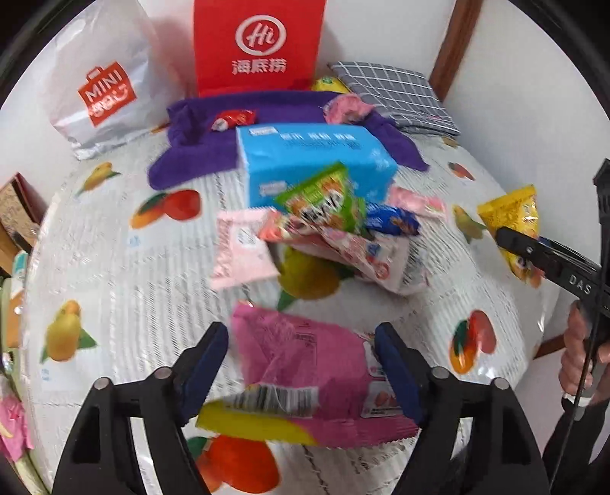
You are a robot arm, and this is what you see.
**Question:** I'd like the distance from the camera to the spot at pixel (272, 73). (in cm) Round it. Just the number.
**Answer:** 32

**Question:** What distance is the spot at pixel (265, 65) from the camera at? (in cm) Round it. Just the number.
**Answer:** 30

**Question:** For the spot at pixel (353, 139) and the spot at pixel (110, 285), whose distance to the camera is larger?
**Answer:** spot at pixel (353, 139)

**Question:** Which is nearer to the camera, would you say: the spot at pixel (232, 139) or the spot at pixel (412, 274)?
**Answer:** spot at pixel (412, 274)

